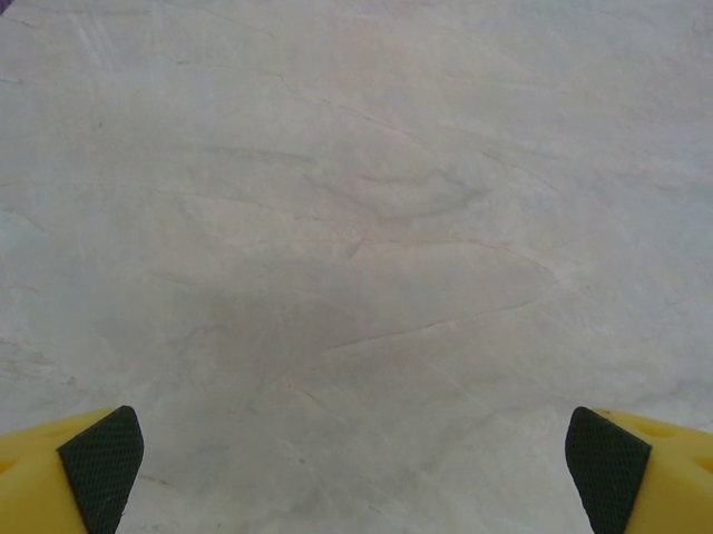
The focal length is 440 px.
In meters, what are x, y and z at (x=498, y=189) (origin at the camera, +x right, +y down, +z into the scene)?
(0.083, -0.044, 0.243)

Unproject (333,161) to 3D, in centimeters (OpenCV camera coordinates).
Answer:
(-0.9, -6.0, 24.7)

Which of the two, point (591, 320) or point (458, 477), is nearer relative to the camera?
point (458, 477)

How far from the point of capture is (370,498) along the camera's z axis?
0.539 ft

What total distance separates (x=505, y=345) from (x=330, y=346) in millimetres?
79

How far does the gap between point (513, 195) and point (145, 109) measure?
0.221m

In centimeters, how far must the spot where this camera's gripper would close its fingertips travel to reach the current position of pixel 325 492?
8.8

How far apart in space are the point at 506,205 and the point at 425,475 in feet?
0.477

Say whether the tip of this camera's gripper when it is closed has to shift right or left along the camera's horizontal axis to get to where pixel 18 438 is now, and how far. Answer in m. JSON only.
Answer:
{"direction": "left", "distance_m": 0.058}

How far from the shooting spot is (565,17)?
13.10 inches

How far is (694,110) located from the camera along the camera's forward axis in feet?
0.936

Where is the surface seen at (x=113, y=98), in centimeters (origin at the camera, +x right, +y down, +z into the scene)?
(-14.5, -10.4, 26.4)

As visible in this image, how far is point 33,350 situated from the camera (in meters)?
0.186

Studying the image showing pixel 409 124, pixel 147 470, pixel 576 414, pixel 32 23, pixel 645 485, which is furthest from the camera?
pixel 32 23

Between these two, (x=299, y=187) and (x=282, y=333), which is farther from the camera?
(x=299, y=187)

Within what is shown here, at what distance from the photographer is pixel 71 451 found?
7.2cm

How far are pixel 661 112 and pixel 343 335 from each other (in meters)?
0.260

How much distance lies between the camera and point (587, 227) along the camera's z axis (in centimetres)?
23.3

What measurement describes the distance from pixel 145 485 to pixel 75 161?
0.176 meters

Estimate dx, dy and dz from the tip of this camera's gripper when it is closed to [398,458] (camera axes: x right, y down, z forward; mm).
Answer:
(18, 40, 79)

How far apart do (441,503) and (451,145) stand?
0.189m

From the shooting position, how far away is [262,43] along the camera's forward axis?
29.7 centimetres

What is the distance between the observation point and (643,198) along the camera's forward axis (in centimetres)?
24.5

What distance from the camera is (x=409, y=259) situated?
0.218 meters

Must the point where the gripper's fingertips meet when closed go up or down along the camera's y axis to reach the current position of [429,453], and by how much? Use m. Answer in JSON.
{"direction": "down", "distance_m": 0.038}

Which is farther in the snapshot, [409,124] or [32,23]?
[32,23]

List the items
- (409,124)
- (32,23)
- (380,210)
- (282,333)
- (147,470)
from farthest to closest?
(32,23)
(409,124)
(380,210)
(282,333)
(147,470)
